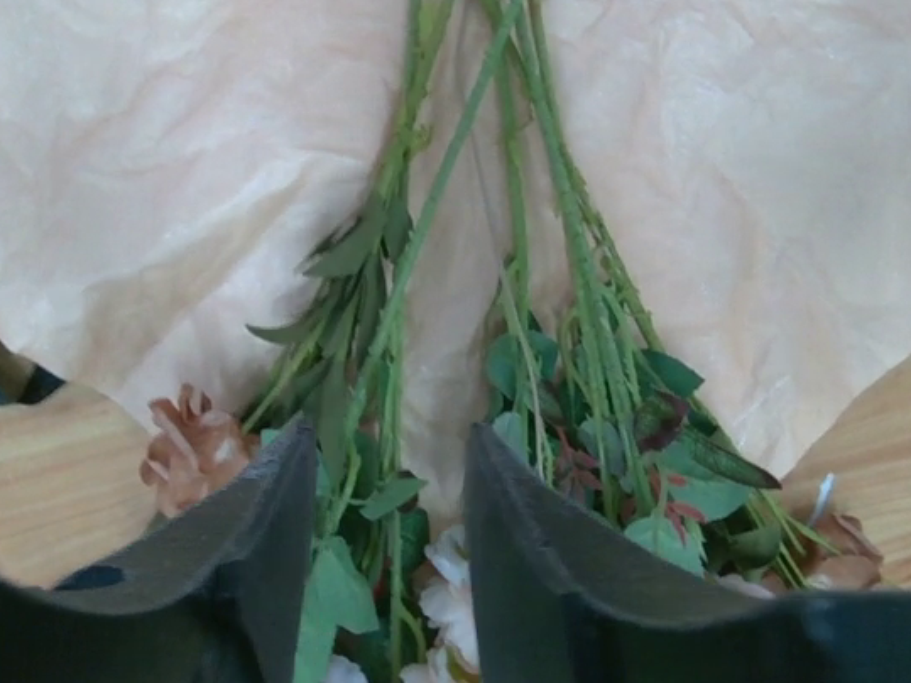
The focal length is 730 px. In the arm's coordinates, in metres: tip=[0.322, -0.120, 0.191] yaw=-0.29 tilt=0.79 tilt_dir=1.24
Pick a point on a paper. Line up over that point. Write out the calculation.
Paper: at (92, 105)
Spot straight below the gripper: (374, 355)
Error right in the picture ≈ -0.115 m
Error up in the picture ≈ 0.097 m
Picture right, in the arm's axes = (cos(yaw), sin(yaw)) = (cos(-0.29), sin(-0.29)) = (0.958, -0.286)
Picture up, in the arm's axes = (-sin(yaw), cos(yaw)) = (0.286, 0.958)
Move = error right * picture right + error up * picture up = -0.115 * (0.958, -0.286) + 0.097 * (0.286, 0.958) = (-0.082, 0.126) m
Target = tip + move = (0.322, -0.120) + (-0.082, 0.126) = (0.240, 0.006) m
Distance to move = sqrt((-0.082)^2 + 0.126^2) = 0.150 m
Lined up before the move (within 0.02 m)? 0.150 >= 0.02, so no
